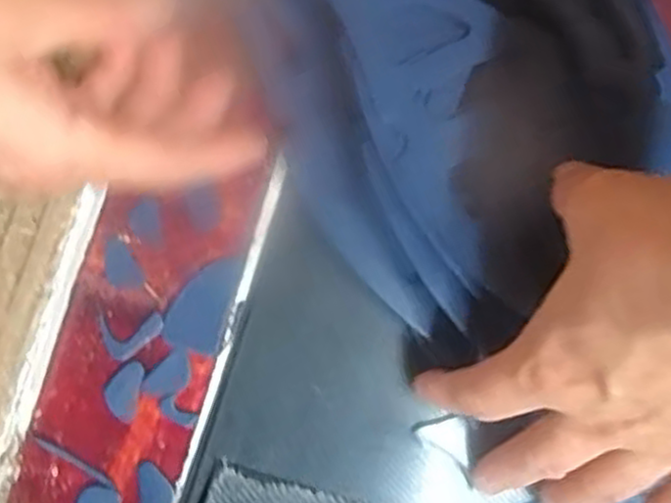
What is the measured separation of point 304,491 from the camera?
0.932ft

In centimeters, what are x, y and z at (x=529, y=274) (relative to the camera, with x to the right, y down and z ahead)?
(6.2, 0.7, 24.8)

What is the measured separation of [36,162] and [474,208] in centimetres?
14.0

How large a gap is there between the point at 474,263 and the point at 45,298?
154 mm

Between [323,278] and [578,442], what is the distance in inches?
4.32

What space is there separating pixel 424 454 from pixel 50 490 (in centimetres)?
14.2

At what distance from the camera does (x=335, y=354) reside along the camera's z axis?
29.5 cm

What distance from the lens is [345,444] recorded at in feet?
0.949

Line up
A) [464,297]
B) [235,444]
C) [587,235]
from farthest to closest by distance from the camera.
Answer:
[235,444] > [464,297] > [587,235]

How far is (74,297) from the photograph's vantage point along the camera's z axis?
0.289 metres

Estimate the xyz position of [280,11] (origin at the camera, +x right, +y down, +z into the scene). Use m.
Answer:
(-0.021, -0.090, 0.278)

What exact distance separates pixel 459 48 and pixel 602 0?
0.184ft

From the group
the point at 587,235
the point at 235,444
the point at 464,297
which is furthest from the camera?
the point at 235,444

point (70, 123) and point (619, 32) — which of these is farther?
point (619, 32)

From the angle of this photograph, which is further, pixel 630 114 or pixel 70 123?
pixel 630 114

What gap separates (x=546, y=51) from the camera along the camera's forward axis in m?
0.268

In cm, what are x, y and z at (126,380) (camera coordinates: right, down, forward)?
(-8.1, 5.0, 29.0)

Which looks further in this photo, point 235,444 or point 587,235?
point 235,444

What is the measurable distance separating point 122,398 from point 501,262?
0.496 feet

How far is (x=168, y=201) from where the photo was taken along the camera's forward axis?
0.964 ft

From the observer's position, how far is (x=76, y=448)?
28.8 cm

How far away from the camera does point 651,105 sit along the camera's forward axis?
271 mm

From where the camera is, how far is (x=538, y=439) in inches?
9.66
